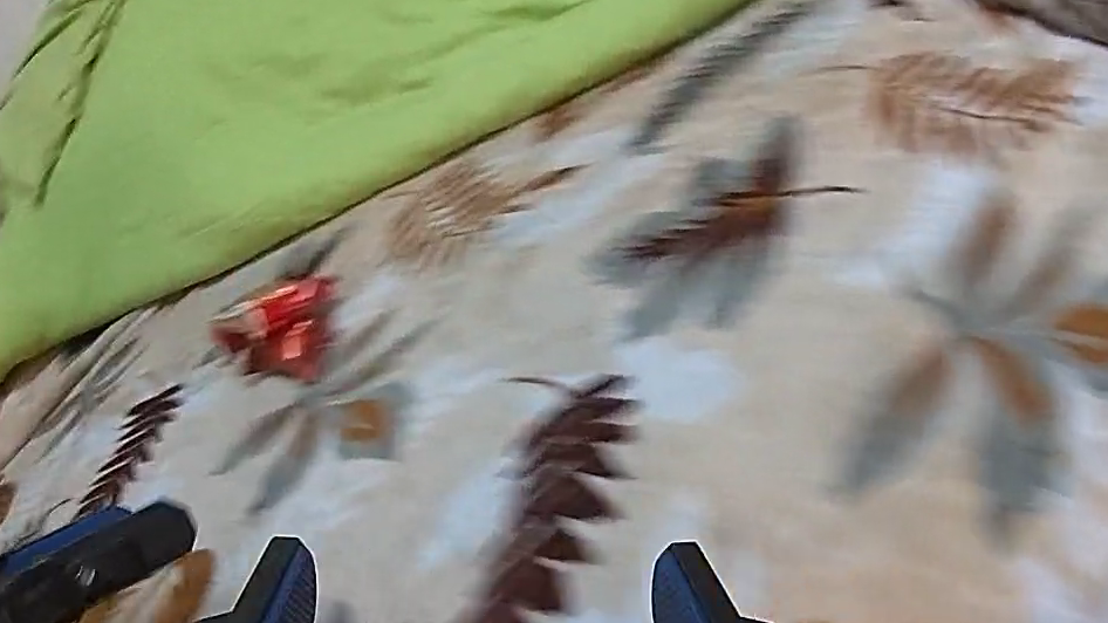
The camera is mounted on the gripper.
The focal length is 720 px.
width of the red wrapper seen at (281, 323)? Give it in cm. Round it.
Roughly 8cm
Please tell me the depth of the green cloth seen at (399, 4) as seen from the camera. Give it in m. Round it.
Roughly 0.64m
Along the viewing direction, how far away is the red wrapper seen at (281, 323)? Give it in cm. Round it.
Roughly 47cm
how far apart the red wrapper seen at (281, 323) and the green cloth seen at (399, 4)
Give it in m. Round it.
Roughly 0.37m
